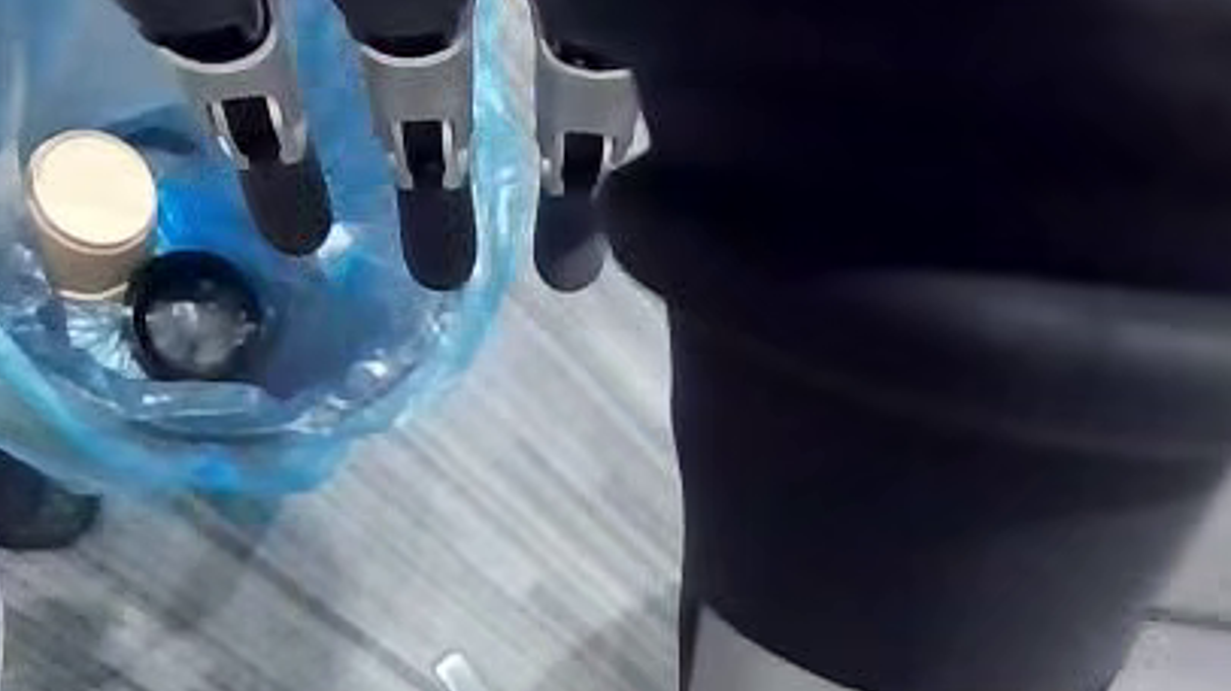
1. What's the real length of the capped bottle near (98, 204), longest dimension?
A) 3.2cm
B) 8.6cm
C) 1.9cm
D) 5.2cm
B)
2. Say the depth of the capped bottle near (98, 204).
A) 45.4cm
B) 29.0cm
A)
